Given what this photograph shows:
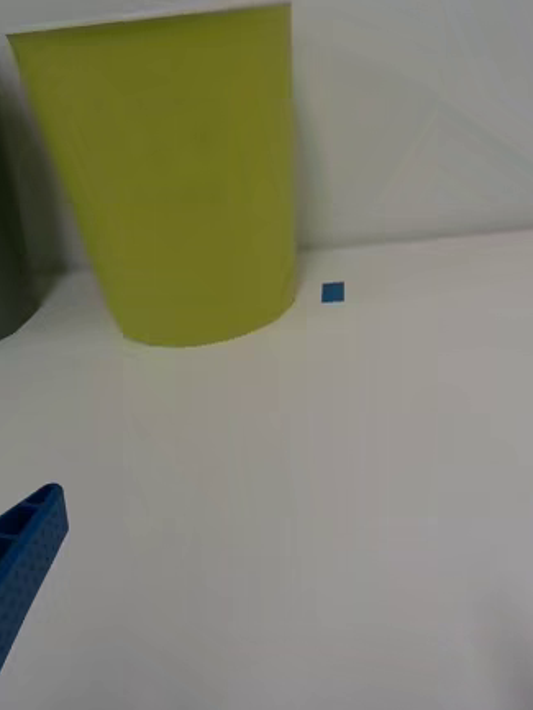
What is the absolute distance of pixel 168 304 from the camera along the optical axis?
47.5 cm

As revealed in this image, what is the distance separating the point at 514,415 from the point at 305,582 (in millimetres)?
160

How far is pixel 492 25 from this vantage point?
52.3 cm

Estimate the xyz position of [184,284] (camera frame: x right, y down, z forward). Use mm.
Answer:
(-58, -51, 464)

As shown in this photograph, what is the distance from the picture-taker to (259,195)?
1.482 ft

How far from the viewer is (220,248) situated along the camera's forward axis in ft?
1.485

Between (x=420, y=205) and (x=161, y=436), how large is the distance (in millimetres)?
362

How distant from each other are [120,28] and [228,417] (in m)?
0.237

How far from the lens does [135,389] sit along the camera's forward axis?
0.446m

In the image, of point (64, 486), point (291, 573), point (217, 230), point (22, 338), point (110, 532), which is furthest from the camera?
point (22, 338)

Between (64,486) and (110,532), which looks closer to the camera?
(110,532)

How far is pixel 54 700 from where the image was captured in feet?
0.837

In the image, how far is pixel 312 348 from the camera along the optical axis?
464 millimetres

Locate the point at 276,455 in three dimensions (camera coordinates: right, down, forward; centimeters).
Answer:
(0.6, 5.5, 36.4)

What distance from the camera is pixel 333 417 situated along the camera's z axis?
0.388m

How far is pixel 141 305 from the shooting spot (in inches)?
19.00

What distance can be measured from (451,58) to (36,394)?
1.440 feet

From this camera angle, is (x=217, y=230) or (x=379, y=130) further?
(x=379, y=130)

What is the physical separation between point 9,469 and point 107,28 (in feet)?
0.856

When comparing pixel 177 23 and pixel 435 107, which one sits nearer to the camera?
pixel 177 23

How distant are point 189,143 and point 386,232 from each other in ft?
0.915

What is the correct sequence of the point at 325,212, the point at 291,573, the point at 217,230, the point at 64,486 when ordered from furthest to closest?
1. the point at 325,212
2. the point at 217,230
3. the point at 64,486
4. the point at 291,573

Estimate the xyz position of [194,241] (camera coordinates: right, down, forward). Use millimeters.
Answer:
(-50, -79, 446)
